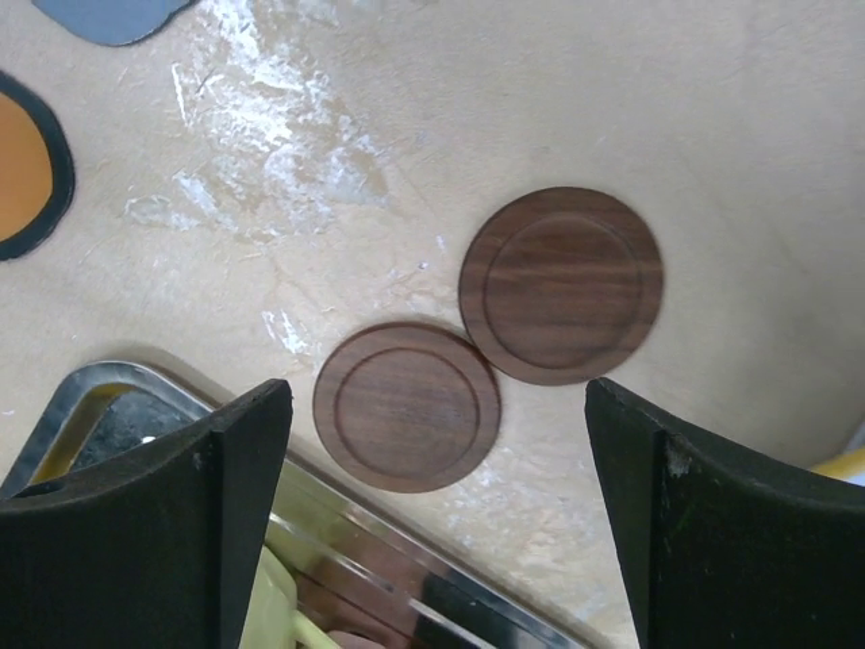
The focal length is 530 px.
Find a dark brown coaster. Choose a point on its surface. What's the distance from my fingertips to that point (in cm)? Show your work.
Where the fingertips would meet: pixel (437, 388), depth ≈ 15.0 cm
Dark brown coaster: pixel (562, 271), depth ≈ 23.2 cm
Forward = object depth - fingertip depth = 23.2 - 15.0 = 8.2 cm
Right of the fingertips ≈ 5.4 cm
Down from the fingertips ≈ -4.2 cm
Straight-line distance = sqrt(forward^2 + right^2 + down^2) = sqrt(8.2^2 + 5.4^2 + (-4.2)^2) = 10.7 cm
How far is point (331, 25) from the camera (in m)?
0.207
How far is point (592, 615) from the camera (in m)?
0.299
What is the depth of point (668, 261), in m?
0.234
